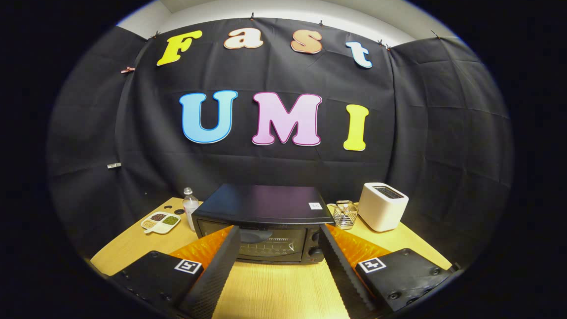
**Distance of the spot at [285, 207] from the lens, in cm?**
~37.5 centimeters.

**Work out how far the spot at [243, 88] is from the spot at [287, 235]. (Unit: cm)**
~79.3 centimeters.

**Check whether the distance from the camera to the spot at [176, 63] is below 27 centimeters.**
No.

